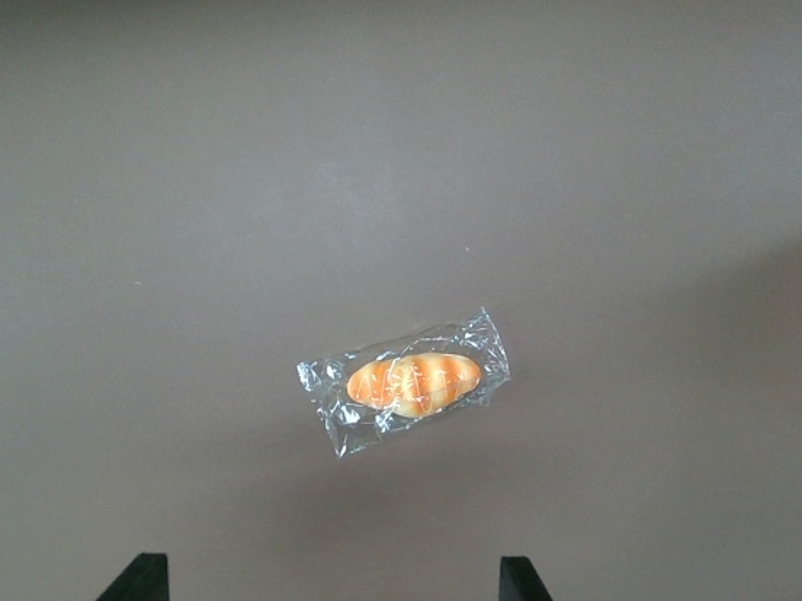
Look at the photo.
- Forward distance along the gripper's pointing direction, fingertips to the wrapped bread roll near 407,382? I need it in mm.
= 389
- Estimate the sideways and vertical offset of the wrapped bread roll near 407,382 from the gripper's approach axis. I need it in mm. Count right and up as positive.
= 50, -38
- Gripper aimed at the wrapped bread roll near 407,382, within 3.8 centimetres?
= no
